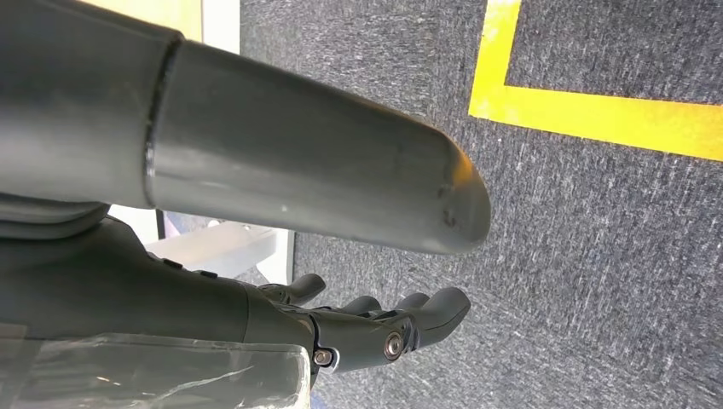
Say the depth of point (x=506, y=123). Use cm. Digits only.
66.2

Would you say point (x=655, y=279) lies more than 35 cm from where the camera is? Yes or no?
yes

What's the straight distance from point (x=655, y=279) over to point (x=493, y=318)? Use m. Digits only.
0.292

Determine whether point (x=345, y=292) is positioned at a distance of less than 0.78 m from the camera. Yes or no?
no

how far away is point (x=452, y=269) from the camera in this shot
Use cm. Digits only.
80.4

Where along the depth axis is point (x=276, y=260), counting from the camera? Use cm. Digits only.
138.3

